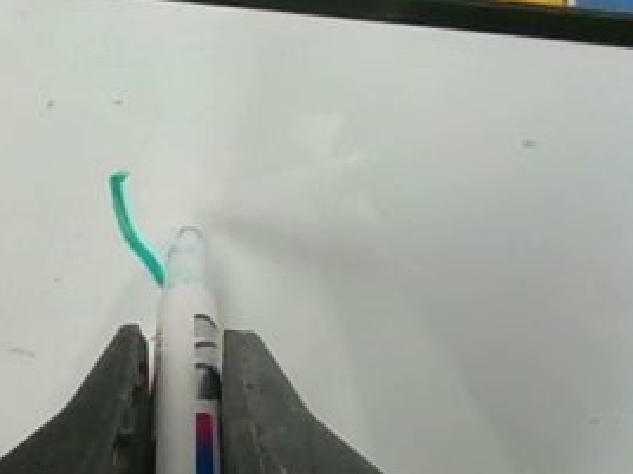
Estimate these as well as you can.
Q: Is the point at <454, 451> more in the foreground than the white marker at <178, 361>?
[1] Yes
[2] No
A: 2
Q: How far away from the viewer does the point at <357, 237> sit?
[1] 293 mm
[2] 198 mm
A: 2
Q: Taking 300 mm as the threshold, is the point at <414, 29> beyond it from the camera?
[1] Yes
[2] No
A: 2
